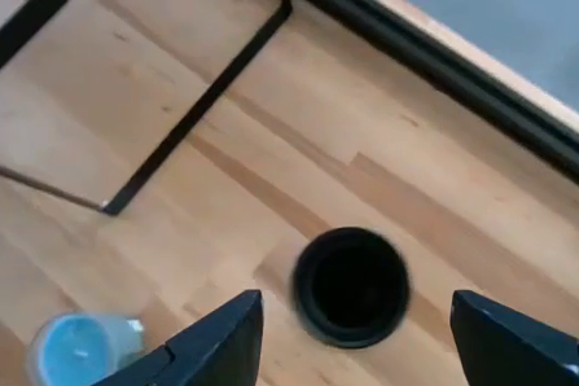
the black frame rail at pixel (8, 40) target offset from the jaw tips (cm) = 13.4 left, 6.9 up and 8.1 forward
